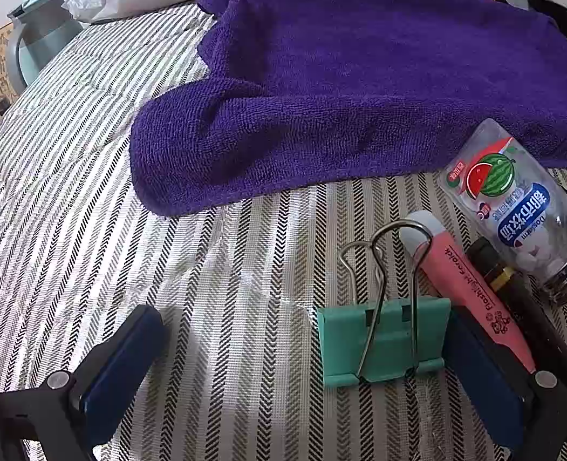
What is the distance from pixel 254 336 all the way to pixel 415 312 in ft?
0.18

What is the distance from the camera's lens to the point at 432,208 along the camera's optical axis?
137 mm

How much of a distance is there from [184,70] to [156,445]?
0.736 feet

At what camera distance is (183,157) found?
120 millimetres

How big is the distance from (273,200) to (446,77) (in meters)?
0.15

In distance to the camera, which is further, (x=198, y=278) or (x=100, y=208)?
(x=100, y=208)

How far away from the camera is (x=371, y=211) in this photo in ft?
0.45

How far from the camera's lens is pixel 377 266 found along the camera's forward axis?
122 mm

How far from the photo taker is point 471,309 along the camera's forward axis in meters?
0.10

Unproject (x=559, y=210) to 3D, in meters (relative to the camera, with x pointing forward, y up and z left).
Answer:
(0.094, 0.006, -0.105)

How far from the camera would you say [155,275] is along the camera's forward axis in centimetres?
12.5

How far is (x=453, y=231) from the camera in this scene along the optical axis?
12.9 centimetres

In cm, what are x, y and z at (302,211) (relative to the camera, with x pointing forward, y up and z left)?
(13.8, 0.8, -0.8)

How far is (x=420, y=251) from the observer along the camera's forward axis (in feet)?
0.39

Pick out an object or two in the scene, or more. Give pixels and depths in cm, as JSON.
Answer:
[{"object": "clip", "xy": [383, 339], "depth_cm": 9.4}, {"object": "bed", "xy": [38, 217], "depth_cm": 14.4}]

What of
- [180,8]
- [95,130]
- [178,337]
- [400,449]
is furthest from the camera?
[180,8]

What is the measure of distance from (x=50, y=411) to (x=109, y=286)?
0.07 m

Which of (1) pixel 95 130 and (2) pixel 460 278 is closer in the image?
(2) pixel 460 278
